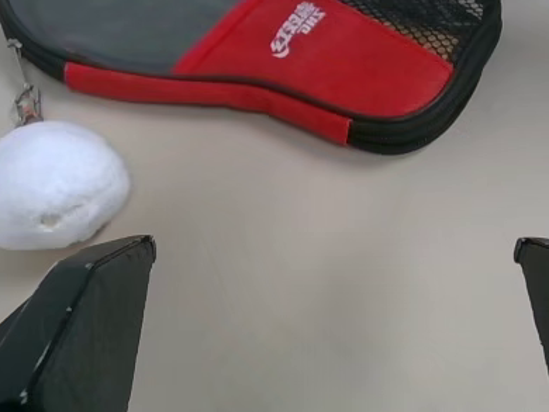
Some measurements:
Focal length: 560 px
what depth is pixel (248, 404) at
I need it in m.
0.177 m.
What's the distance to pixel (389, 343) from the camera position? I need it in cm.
It's 18.4 cm away.
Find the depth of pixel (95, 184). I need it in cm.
That's 20.5 cm.
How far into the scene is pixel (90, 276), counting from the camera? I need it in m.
Depth: 0.075 m.
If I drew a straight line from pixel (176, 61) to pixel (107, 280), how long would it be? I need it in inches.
I'd say 7.8 in.
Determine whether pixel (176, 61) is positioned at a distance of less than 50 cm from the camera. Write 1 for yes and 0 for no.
1
